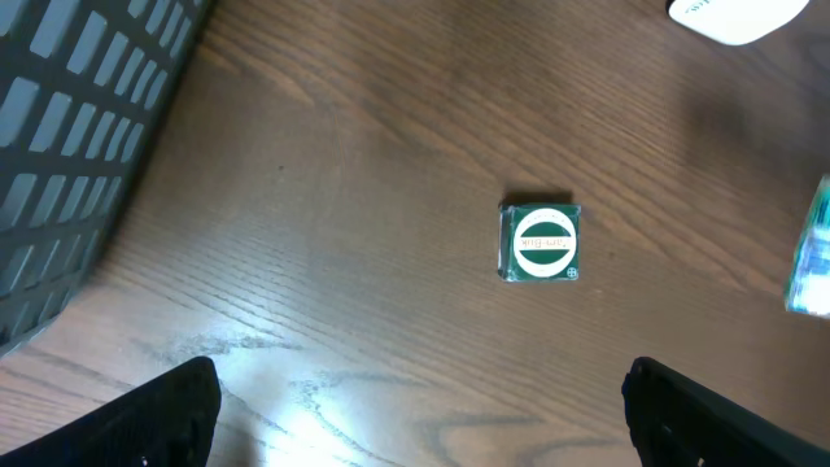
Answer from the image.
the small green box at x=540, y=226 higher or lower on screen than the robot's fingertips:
higher
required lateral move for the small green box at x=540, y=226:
right
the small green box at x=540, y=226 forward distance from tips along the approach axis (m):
0.240
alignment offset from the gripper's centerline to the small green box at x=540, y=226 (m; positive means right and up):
(0.100, -0.073)
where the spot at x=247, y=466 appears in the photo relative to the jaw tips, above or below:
below
